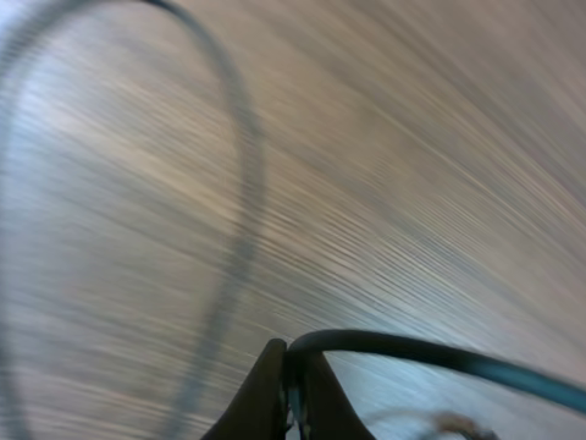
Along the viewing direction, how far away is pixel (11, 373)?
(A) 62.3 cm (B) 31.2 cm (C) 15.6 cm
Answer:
C
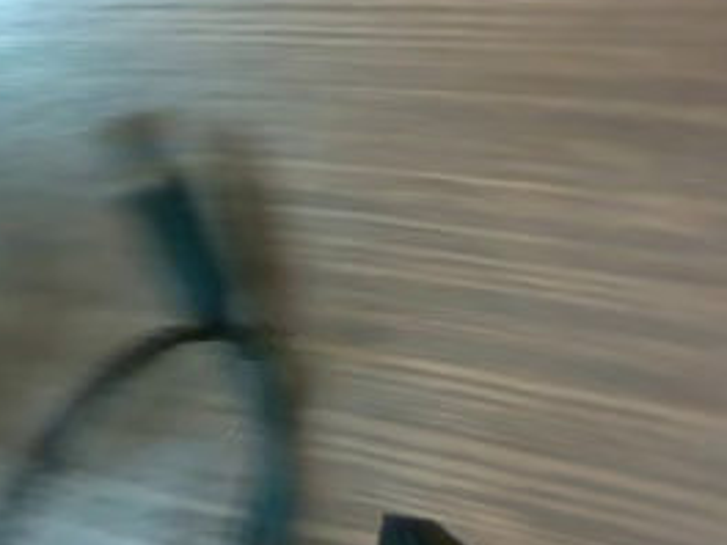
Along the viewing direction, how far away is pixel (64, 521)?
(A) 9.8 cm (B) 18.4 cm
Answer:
B
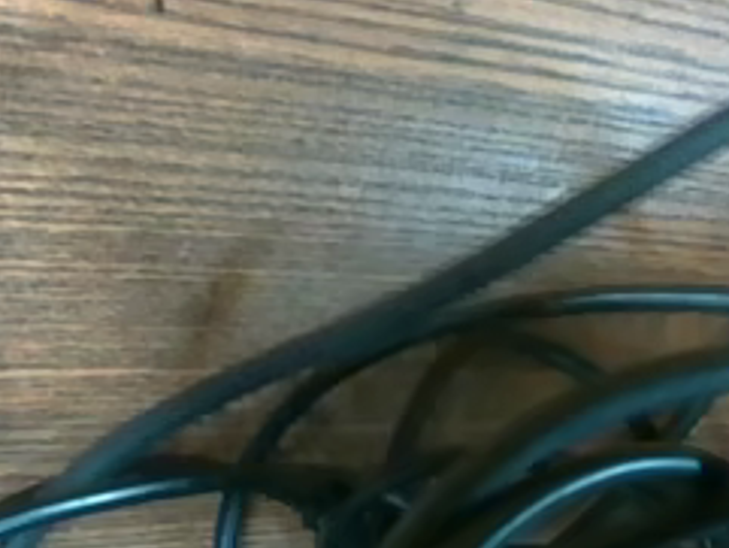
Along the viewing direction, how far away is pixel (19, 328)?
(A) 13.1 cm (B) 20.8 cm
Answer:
A
